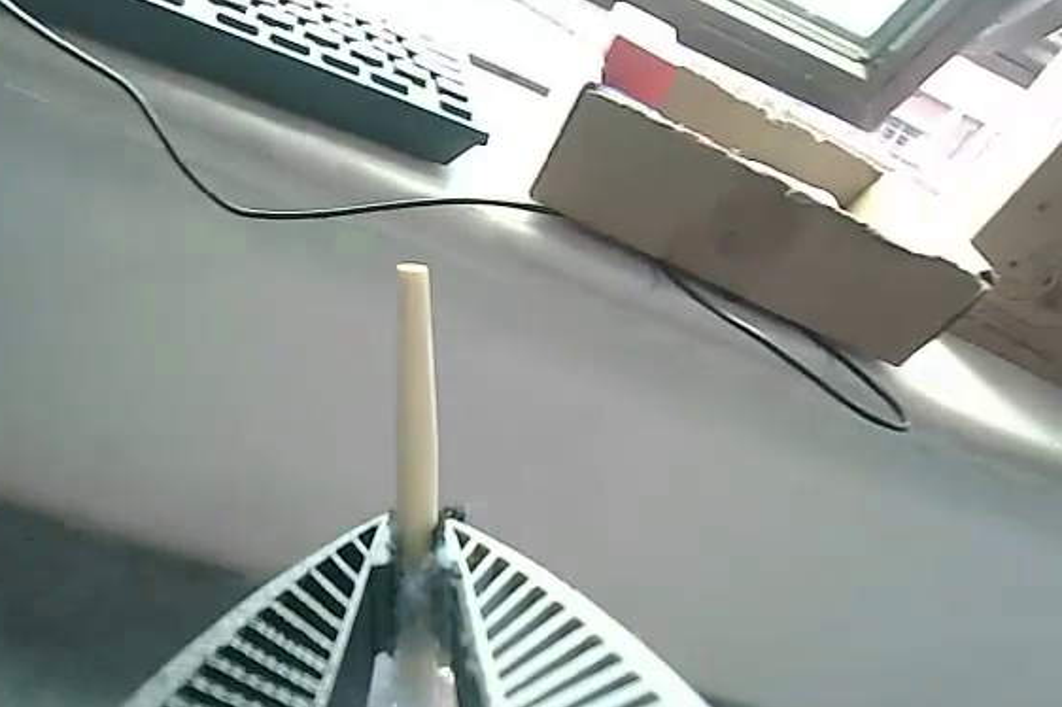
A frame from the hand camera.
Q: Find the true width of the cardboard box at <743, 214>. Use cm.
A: 5 cm
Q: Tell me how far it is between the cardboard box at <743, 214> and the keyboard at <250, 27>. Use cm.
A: 20 cm
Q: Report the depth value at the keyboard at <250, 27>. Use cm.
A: 32 cm
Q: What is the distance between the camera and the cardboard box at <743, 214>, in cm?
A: 34 cm
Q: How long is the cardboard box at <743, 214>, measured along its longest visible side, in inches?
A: 7 in
